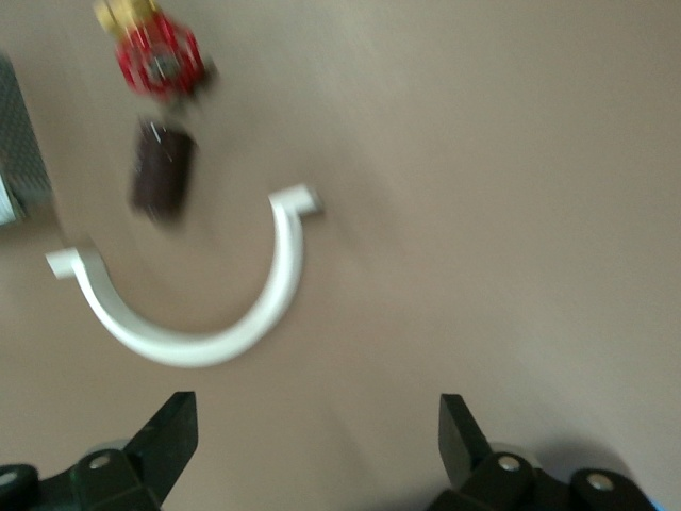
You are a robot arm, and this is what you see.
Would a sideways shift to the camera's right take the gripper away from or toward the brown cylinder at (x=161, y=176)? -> Away from.
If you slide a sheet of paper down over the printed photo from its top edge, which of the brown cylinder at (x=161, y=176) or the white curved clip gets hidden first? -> The brown cylinder.
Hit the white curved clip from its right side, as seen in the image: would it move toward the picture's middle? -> No.
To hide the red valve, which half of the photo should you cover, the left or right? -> Left.
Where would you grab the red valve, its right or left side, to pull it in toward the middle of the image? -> Right.
